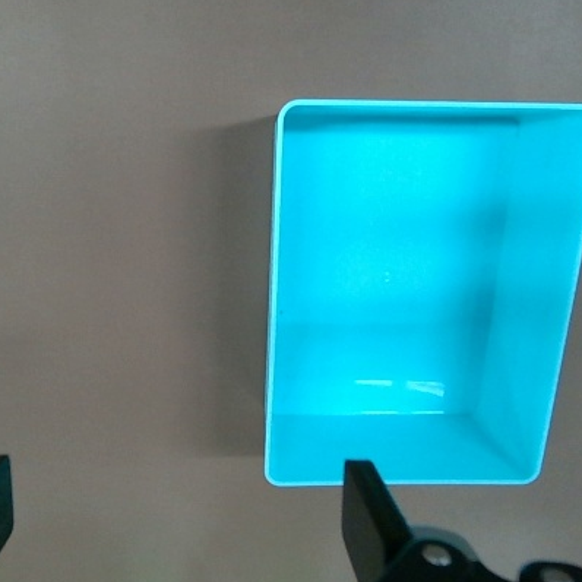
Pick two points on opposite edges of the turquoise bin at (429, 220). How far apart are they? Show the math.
Actual size ≈ 25.0 cm
Edges: (271, 289), (572, 299)
Size in the image = √((572 − 271)² + (299 − 289)²) = 301 px
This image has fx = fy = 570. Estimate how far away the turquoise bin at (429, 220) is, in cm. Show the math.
Depth = focal length × actual size ÷ size in the image = 570 × 25.0 ÷ 301 = 47.3 cm
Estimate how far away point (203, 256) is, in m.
0.530
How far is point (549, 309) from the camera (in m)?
0.467
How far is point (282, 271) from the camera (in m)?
0.537
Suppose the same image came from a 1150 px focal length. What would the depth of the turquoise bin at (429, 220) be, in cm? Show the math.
Depth = focal length × actual size ÷ size in the image = 1150 × 25.0 ÷ 301 = 95.5 cm
